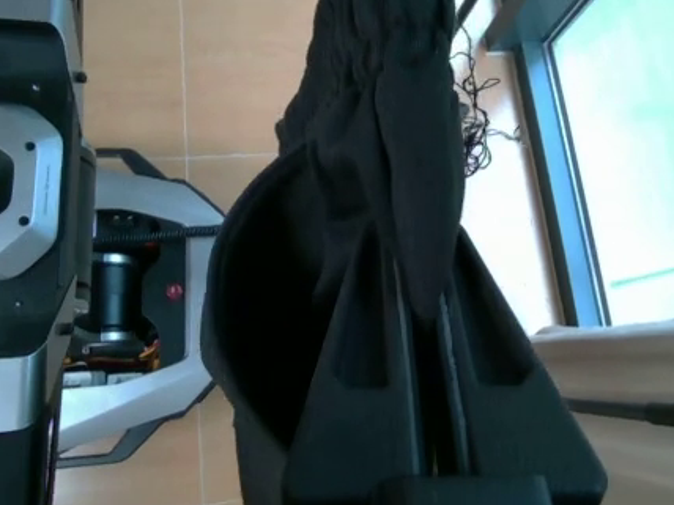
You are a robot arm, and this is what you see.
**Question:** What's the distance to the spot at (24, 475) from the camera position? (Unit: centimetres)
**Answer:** 35.7

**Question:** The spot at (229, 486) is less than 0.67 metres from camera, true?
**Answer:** No

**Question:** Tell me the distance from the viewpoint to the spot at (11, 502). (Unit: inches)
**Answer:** 13.9

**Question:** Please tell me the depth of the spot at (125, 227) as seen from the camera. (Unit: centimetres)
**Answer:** 106.0

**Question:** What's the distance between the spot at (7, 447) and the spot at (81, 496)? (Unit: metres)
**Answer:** 0.982

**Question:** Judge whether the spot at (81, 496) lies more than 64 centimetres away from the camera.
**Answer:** Yes

